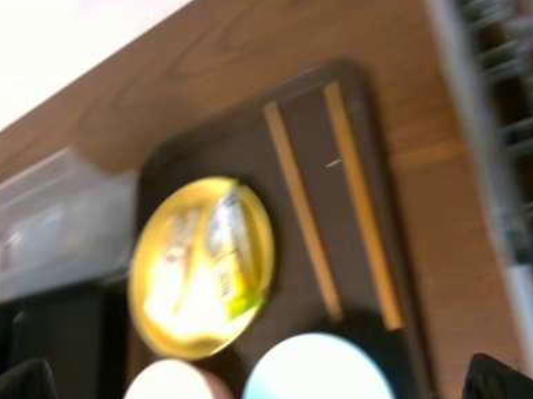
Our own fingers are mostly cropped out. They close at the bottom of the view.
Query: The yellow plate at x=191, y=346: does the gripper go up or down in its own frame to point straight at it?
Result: Down.
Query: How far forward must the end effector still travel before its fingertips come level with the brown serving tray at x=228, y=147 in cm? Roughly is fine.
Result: 41 cm.
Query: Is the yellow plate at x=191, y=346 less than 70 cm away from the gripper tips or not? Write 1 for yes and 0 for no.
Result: 1
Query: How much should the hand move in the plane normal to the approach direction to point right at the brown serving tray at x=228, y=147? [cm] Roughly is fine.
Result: Left by 3 cm, down by 5 cm.
